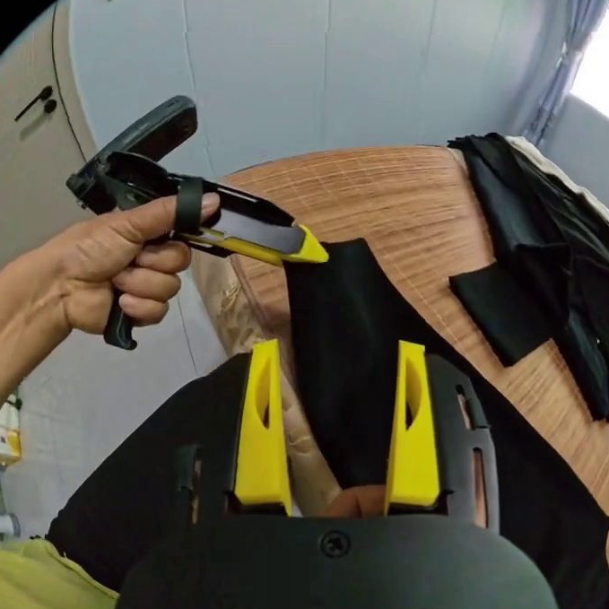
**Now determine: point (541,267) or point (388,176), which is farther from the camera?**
point (388,176)

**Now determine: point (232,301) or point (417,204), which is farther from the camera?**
point (417,204)

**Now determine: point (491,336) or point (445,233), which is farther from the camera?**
point (445,233)

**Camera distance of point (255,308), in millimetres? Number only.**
371

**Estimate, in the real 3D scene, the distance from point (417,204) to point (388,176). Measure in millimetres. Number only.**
121

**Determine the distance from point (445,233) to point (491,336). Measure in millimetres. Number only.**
252

